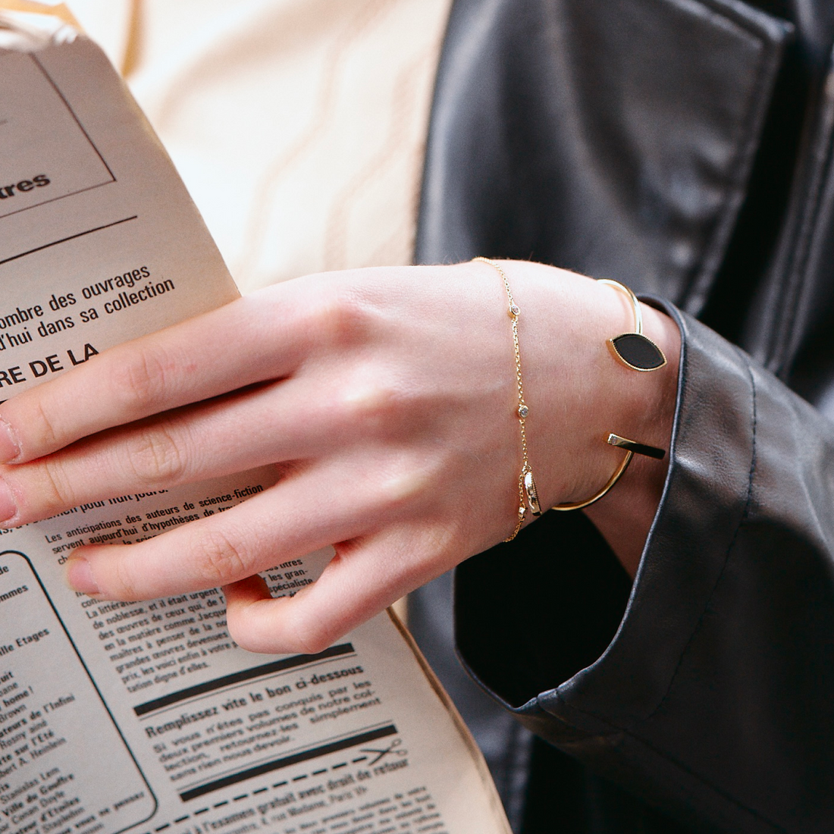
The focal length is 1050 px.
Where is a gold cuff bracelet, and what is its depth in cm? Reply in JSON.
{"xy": [632, 359], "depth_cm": 25.0}
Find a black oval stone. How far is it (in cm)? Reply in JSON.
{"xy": [638, 351], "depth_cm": 25.1}
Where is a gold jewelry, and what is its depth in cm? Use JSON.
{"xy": [519, 413], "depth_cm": 23.4}
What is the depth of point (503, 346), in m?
0.232
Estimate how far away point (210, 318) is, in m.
0.206
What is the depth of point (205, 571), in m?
0.218
